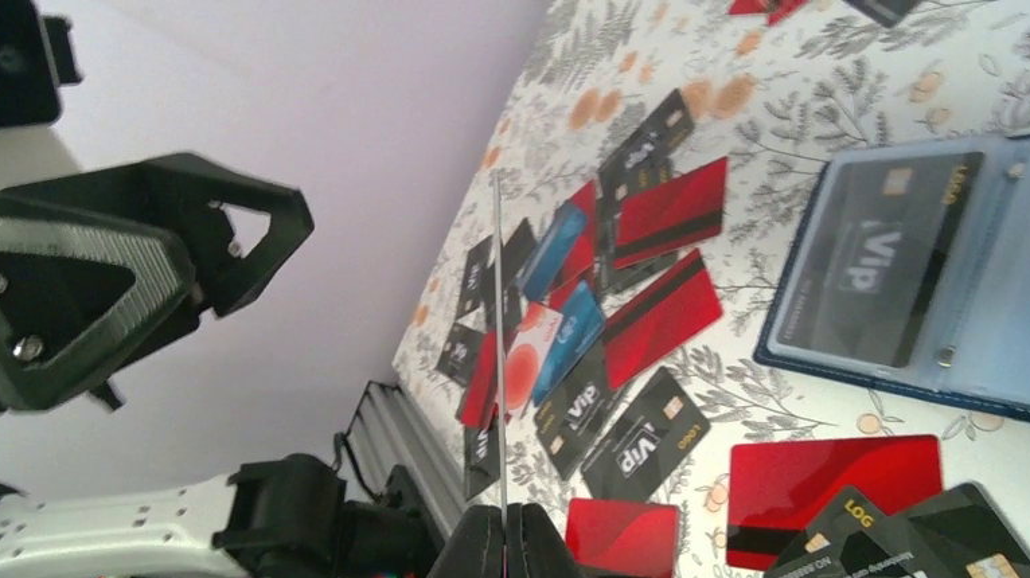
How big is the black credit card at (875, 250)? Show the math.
Physical span ≈ 8.5 cm
Edges: (837, 355), (909, 159)
Apparent span = √((909 - 837)² + (355 - 159)²) = 209 px
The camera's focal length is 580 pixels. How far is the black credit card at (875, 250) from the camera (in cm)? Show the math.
Depth = focal length · physical span / apparent span = 580 · 8.5 / 209 = 23.6 cm
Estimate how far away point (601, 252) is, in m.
0.414
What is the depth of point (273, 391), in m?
0.723
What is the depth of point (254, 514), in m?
0.406
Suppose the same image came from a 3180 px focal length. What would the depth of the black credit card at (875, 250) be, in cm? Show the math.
Depth = focal length · physical span / apparent span = 3180 · 8.5 / 209 = 129.3 cm
